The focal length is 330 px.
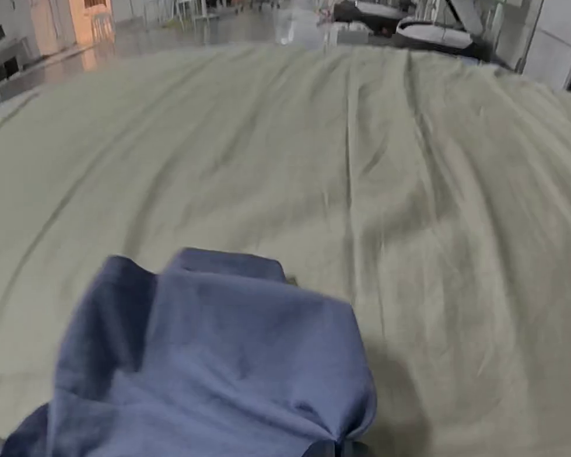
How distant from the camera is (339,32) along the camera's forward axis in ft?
8.680

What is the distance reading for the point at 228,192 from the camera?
25.1 centimetres

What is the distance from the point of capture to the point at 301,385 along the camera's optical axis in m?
0.124

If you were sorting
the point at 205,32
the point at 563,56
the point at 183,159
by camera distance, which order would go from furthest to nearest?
the point at 205,32, the point at 563,56, the point at 183,159

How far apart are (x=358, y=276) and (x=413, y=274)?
34 millimetres

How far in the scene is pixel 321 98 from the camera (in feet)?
1.274

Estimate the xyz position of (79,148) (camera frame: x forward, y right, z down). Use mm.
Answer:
(352, -246, -107)

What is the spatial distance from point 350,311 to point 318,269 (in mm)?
53

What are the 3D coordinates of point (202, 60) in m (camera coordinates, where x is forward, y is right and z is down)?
(0.583, -0.163, -0.321)

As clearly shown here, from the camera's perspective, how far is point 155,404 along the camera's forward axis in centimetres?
13.3

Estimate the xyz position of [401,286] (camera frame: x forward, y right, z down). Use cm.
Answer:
(18.0, 6.6, 3.2)

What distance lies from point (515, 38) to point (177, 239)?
3.704m

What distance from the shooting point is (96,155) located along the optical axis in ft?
1.075

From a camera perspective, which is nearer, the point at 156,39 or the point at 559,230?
the point at 559,230

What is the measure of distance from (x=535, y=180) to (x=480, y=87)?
0.963ft

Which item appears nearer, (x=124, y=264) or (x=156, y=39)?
(x=124, y=264)

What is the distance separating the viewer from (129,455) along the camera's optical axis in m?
0.112

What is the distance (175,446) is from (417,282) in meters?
0.155

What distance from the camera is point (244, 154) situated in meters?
0.292

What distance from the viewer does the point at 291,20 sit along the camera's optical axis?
405.6 centimetres

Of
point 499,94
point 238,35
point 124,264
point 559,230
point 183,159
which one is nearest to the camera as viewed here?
point 124,264

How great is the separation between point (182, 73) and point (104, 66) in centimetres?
37.7
